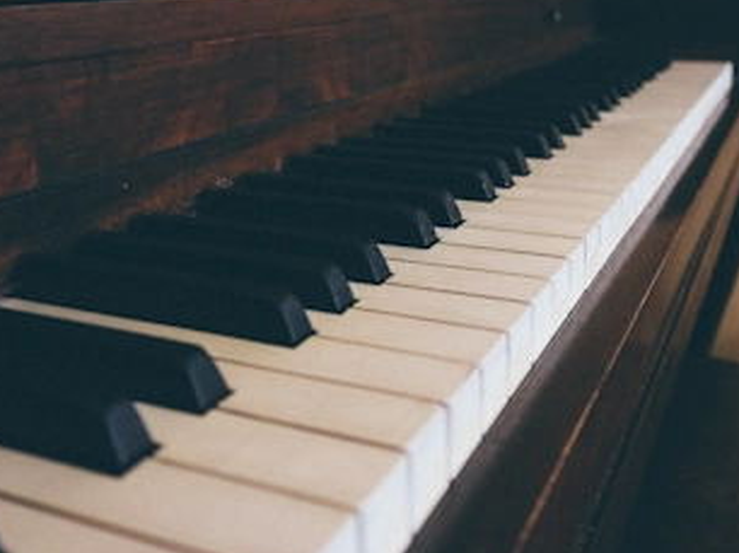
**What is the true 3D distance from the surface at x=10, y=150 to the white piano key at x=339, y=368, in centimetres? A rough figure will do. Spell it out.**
Thirteen centimetres.

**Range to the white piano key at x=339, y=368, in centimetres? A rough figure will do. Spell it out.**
Thirty-five centimetres.

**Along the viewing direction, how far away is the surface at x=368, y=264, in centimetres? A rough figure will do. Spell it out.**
Forty-two centimetres.

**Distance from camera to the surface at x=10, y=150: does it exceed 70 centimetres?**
No.

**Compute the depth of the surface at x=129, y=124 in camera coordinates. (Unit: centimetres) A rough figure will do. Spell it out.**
Forty-five centimetres.

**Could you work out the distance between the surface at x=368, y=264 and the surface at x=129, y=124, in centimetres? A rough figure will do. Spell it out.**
Ten centimetres.

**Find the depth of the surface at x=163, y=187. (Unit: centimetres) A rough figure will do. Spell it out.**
Forty-seven centimetres.

